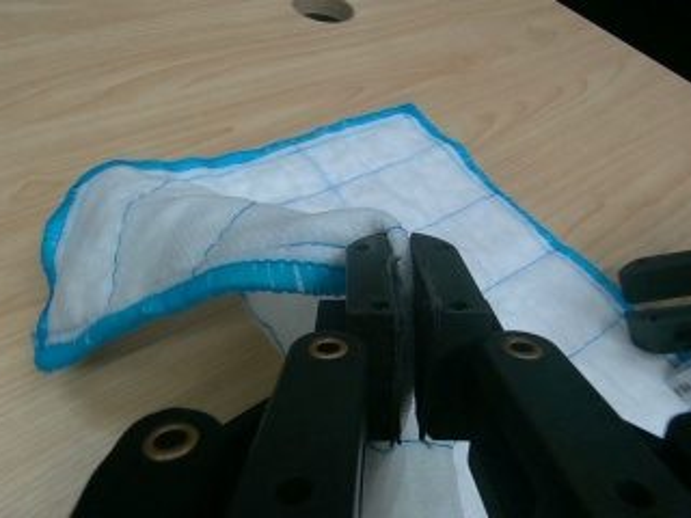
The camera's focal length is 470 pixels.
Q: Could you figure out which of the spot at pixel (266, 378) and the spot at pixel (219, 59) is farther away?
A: The spot at pixel (219, 59).
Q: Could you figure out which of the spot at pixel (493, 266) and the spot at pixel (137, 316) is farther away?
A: The spot at pixel (493, 266).
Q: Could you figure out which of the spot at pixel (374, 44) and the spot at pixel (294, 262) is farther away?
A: The spot at pixel (374, 44).
